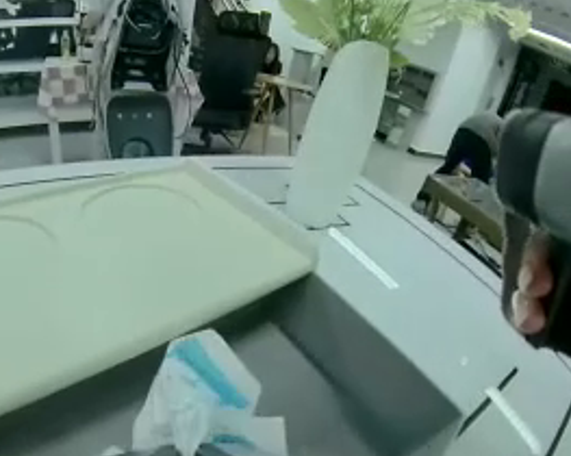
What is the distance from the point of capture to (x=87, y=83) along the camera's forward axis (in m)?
1.399

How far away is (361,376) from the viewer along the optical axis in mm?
203

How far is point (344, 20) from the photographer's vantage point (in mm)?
316

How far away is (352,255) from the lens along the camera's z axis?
1.204ft

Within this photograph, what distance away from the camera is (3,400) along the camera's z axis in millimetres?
72

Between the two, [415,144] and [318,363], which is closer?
[318,363]

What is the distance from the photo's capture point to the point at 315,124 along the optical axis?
0.357m

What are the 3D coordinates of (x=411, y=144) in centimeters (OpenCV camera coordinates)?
(173.4, -114.4, 467.0)

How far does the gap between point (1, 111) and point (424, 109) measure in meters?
4.872

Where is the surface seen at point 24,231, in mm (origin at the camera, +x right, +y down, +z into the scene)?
(-139, -3, 142)

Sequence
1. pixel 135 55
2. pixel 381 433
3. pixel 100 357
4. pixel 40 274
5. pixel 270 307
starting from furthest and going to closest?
pixel 135 55 → pixel 270 307 → pixel 381 433 → pixel 40 274 → pixel 100 357

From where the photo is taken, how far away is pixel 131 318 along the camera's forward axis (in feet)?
0.400

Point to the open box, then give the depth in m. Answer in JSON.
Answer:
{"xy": [394, 370], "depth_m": 0.187}

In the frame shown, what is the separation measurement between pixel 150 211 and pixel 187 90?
178.8 centimetres

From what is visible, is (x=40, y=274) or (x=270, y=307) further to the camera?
(x=270, y=307)

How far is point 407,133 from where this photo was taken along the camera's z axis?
4.706 meters

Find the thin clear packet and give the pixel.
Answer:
(198,391)

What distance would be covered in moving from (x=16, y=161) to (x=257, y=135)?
6.764ft

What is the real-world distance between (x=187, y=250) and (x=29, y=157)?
2.583m
